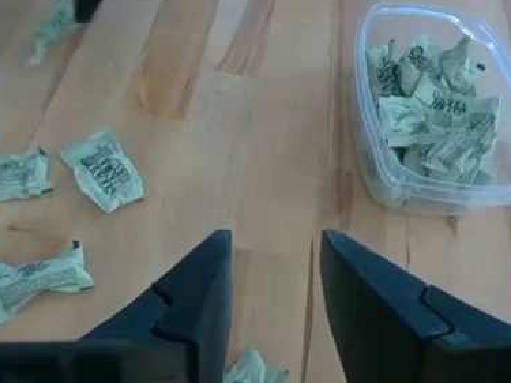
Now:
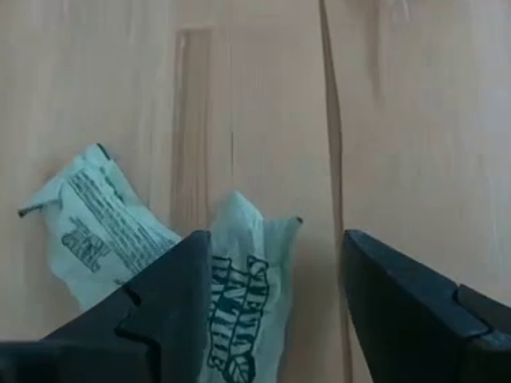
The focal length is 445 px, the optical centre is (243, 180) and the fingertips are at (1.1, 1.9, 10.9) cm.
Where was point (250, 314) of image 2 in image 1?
out of view
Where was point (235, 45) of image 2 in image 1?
[262, 264]
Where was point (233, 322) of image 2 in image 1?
out of view
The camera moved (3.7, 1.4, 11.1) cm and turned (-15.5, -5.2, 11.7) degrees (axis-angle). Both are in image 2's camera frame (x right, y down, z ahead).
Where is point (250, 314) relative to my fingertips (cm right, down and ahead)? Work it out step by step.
Match in image 1: out of view, so can't triangulate
Estimated depth ≈ 10.2 cm
Right of the camera = (x − centre x) × depth ÷ focal length = (250 − 243) × 10.2 ÷ 445 = 0.2 cm
Down from the camera = (y − centre y) × depth ÷ focal length = (314 − 180) × 10.2 ÷ 445 = 3.1 cm
Offset = (right, down, depth) − fingertips = (0.2, 3.1, 10.2) − (1.1, 1.9, 10.9) = (-0.9, 1.2, -0.7) cm
Would the fingertips close on that exact spot? yes
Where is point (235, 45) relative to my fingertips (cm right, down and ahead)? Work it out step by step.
Match in image 1: (262, 264)
Lens distortion: small
Without the rotation = (262, 264) rotated by (15.5, 5.2, -11.7) degrees = (307, 134)
Shift in y = 134 − 45 = 89 px
Pixels from centre = 134 − 180 = -46 px
Depth = (focal length × move down − pixels from centre × move ahead) ÷ shift = (445 × 1.4 − (-46) × 11.1) ÷ 89 = (623 − (-510.6)) ÷ 89 = 1133.6 ÷ 89 = 12.7 cm
Right of the camera = (x − centre x) × depth ÷ focal length = (235 − 243) × 12.7 ÷ 445 = -0.2 cm
Down from the camera = (y − centre y) × depth ÷ focal length = (45 − 180) × 12.7 ÷ 445 = -3.9 cm
Offset = (right, down, depth) − fingertips = (-0.2, -3.9, 12.7) − (1.1, 1.9, 10.9) = (-1.3, -5.8, 1.8) cm
Would the fingertips close on that exact spot? no
